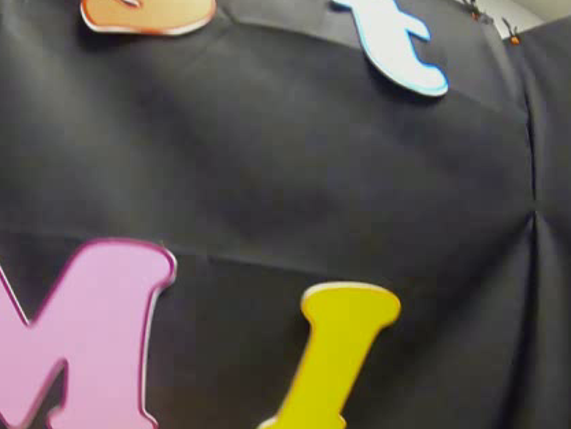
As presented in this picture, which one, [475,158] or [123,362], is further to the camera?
[475,158]

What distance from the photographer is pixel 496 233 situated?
712 millimetres

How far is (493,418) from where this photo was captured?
68.3 centimetres

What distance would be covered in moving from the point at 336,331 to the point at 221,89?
0.419m

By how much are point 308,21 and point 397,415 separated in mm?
725

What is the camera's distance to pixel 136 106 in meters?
0.575

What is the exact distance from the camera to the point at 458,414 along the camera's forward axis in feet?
2.172

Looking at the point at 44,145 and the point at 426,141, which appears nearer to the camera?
the point at 44,145

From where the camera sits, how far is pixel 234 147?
23.59 inches

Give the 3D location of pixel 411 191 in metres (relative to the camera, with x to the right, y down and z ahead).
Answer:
(0.198, -0.049, 0.671)

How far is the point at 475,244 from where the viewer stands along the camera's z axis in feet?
2.290

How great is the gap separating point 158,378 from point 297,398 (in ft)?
0.701

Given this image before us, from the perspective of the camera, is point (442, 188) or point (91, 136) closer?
point (91, 136)

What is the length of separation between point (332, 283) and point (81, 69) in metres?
0.500

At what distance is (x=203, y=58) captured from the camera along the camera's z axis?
614 millimetres

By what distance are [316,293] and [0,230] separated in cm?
44.3

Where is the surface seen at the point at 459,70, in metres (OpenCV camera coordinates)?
(0.347, -0.319, 0.750)

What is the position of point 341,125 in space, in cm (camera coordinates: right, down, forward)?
(9.0, -15.1, 64.9)

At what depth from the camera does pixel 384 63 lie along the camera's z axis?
0.678 m

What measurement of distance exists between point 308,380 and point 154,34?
0.624 meters

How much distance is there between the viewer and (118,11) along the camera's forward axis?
0.602 metres
